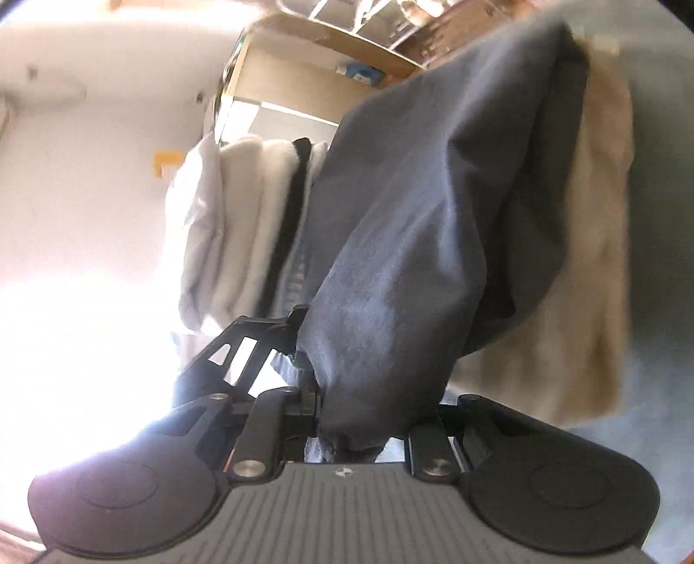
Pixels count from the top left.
Question: What distance separates the point at 93,383 from the camera? Roughly is fine.
Answer: The point at 93,383 sits about 1415 millimetres away.

Question: How much deeper does the point at 141,265 sit in the image than the point at 285,361? Roughly is fine.
Answer: The point at 141,265 is farther by 1168 millimetres.

Question: Of the point at 86,249 and the point at 180,272, which one is farther from the camera?
Answer: The point at 86,249 sits farther back.

Question: Estimate how far from the lens the point at 546,77 is. Roughly is fine.
Answer: The depth is 92 millimetres.

Question: Camera-to-point at 412,424 range? Roughly is fine.
Answer: 74 millimetres or so.

